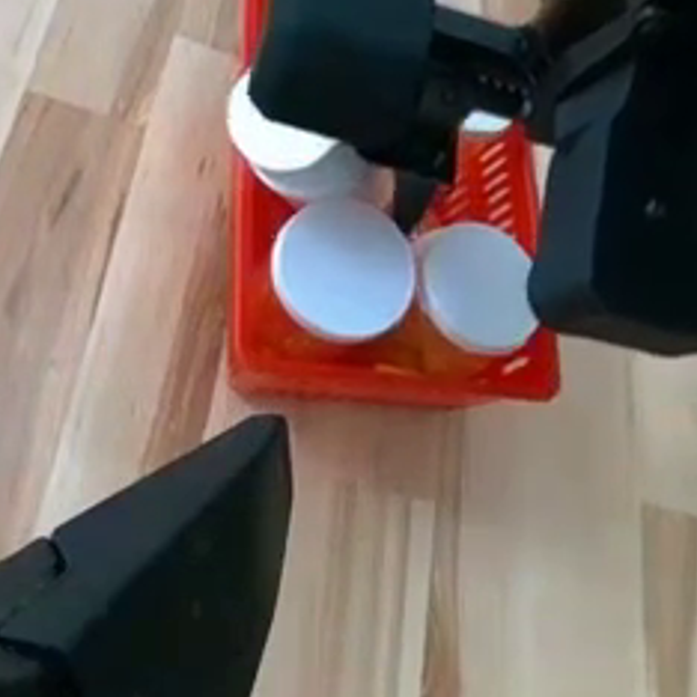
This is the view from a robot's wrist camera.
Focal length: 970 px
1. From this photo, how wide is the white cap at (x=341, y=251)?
4.5 centimetres
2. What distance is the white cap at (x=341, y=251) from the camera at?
29.8 centimetres
